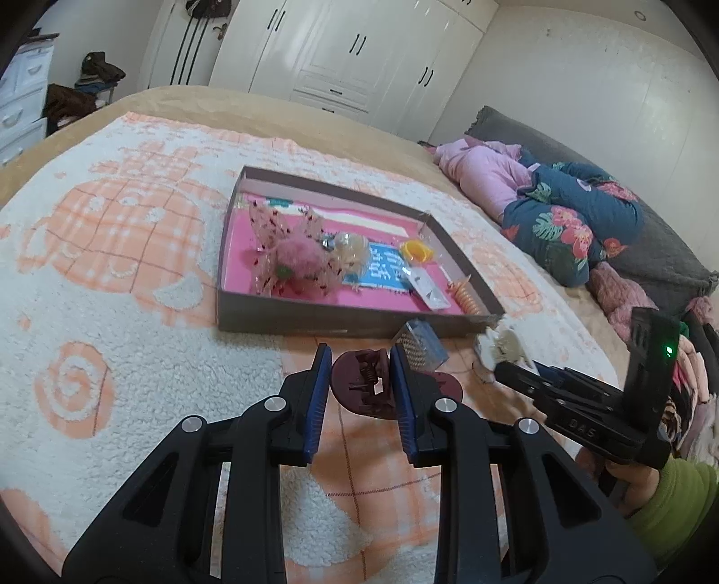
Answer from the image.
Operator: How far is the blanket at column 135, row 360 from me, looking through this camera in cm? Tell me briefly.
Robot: Looks like 12.5 centimetres.
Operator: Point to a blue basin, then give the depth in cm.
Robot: I can't tell, because I don't see any blue basin.
